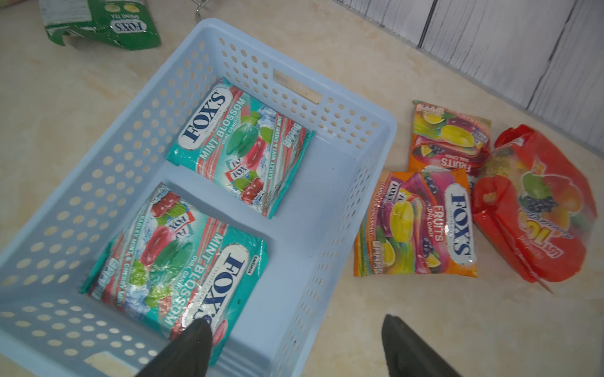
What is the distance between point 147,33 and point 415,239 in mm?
468

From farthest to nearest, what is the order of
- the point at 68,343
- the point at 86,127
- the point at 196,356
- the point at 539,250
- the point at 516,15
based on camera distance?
the point at 516,15
the point at 86,127
the point at 539,250
the point at 68,343
the point at 196,356

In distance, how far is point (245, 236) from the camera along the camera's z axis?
0.824 ft

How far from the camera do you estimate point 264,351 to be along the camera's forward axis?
9.45 inches

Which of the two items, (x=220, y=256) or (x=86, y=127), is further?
(x=86, y=127)

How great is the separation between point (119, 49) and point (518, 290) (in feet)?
2.172

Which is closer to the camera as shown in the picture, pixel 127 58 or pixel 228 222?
pixel 228 222

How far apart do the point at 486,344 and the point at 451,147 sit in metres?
0.249

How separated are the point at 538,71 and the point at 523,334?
0.375 metres

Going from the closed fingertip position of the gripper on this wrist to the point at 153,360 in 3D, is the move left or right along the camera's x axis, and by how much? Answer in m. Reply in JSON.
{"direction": "left", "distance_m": 0.047}

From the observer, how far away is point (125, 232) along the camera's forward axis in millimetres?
232

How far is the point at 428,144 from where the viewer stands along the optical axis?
310 millimetres

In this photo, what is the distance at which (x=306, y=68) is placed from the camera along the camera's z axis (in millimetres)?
246

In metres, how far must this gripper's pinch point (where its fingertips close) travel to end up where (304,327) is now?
0.115

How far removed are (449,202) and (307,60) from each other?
291 mm

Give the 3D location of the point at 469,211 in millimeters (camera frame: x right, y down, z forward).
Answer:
(221, 12, 272)

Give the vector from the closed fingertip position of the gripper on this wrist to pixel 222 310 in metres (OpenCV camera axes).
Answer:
(-0.081, 0.059, 0.132)

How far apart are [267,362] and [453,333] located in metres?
0.236

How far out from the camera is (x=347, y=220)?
8.95 inches

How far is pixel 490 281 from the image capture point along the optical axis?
0.964ft

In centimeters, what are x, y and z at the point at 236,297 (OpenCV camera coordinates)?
(-6.9, 10.1, 23.6)

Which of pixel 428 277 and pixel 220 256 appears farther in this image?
pixel 428 277

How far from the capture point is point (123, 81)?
302 mm

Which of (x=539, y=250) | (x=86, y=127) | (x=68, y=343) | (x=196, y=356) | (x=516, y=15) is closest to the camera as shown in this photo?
(x=196, y=356)

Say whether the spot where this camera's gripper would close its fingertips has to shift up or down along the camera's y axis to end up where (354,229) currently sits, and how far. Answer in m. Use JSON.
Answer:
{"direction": "up", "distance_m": 0.025}

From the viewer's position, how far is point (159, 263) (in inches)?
8.82

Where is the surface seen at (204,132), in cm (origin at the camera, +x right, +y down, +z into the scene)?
(-11.9, -8.2, 27.0)
